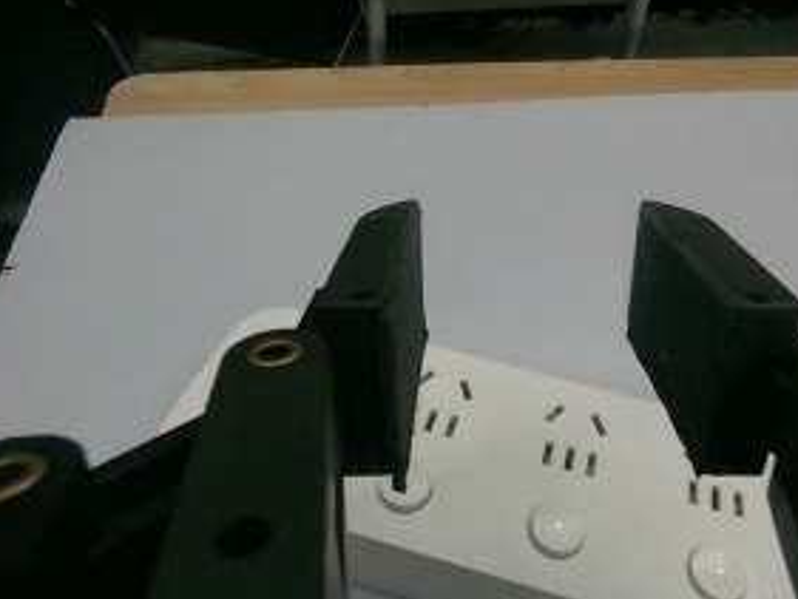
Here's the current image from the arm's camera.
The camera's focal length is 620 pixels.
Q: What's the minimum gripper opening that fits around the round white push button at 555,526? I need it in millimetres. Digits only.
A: 15
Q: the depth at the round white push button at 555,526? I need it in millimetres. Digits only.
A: 166
